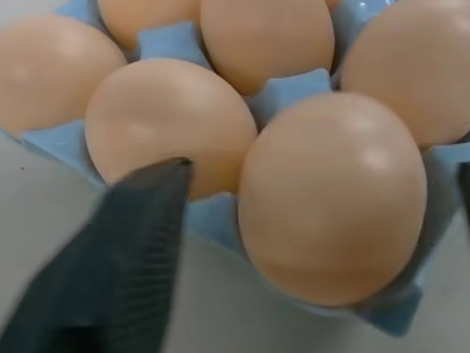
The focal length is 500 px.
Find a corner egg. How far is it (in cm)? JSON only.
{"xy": [331, 198], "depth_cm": 9.2}
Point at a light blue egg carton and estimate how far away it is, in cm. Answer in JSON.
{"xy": [173, 43], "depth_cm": 15.7}
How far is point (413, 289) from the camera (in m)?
0.104
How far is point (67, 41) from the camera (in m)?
0.149
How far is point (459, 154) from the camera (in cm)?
12.2
